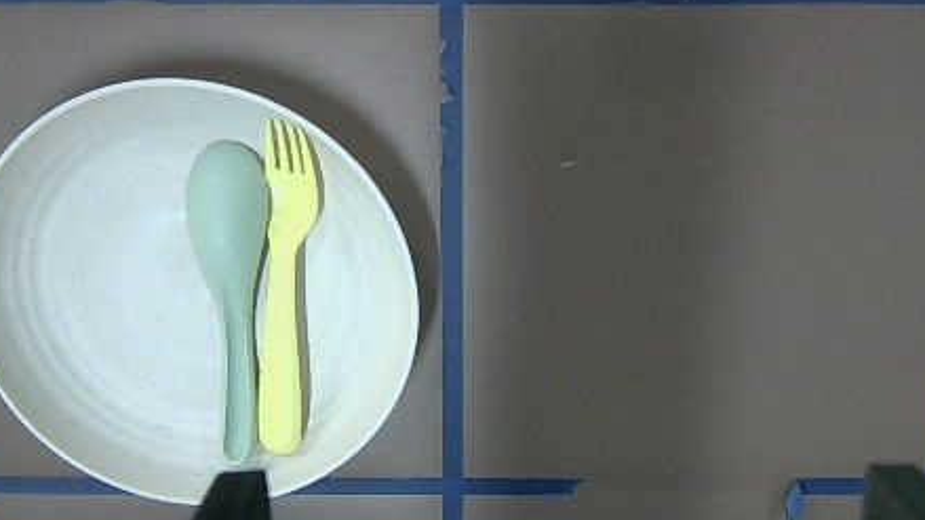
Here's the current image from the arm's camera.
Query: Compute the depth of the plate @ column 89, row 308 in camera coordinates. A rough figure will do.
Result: 452 millimeters
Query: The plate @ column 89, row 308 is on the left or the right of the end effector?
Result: left
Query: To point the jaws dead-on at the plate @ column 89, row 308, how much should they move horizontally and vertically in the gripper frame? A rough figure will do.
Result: 203 millimeters to the left, then 48 millimeters down
